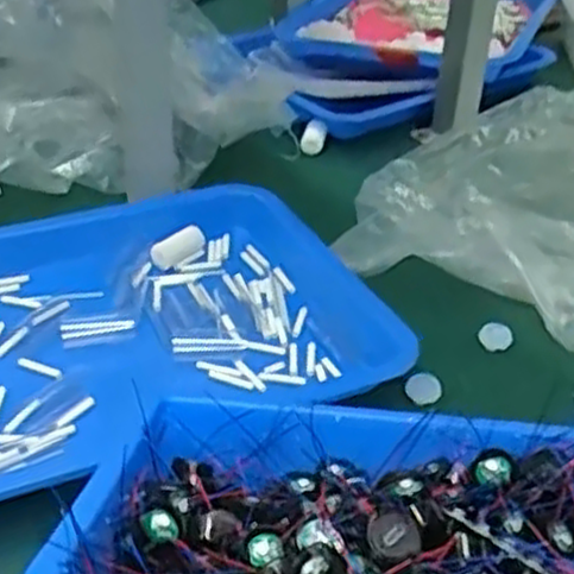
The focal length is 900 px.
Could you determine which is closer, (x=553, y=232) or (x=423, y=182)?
(x=553, y=232)

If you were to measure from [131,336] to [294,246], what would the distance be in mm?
152

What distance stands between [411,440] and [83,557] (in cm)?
19.9

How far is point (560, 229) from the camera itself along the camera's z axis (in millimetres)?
659

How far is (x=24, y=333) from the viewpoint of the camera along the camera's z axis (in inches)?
23.18

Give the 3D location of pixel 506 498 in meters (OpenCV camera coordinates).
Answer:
(0.097, 0.094, 0.396)

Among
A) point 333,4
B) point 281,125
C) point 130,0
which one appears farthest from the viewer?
point 333,4

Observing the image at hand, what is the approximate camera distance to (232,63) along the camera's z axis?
0.803 m

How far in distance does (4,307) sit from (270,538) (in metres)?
0.325

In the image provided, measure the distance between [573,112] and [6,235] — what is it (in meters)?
0.575

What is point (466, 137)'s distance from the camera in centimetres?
84.2

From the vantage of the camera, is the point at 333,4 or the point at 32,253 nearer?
the point at 32,253

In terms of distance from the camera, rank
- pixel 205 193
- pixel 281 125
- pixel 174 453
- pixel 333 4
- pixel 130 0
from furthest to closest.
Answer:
pixel 333 4
pixel 281 125
pixel 130 0
pixel 205 193
pixel 174 453

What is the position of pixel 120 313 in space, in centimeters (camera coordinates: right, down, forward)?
(-11.5, 1.8, 61.1)

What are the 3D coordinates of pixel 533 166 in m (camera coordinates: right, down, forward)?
(0.207, -0.101, 0.771)

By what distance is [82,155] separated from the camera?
0.754 m

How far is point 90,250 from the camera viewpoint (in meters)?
0.675

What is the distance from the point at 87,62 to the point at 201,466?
1.751 ft

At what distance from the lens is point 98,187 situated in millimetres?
777

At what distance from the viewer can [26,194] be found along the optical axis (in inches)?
29.58

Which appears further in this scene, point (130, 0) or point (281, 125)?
point (281, 125)

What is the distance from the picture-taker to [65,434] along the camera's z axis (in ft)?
1.715

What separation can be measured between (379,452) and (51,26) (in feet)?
1.757
